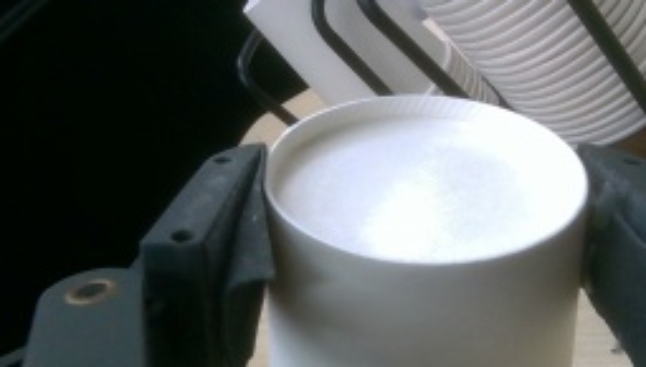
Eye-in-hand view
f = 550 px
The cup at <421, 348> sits 7.8 centimeters from the camera.
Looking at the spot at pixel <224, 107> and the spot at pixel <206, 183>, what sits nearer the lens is the spot at pixel <206, 183>.
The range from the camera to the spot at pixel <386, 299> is 7.6 centimeters.
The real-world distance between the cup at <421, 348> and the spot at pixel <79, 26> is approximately 111.8 centimeters.
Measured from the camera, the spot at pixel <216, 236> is 7.4 centimeters away.
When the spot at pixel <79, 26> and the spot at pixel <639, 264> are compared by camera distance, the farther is the spot at pixel <79, 26>.
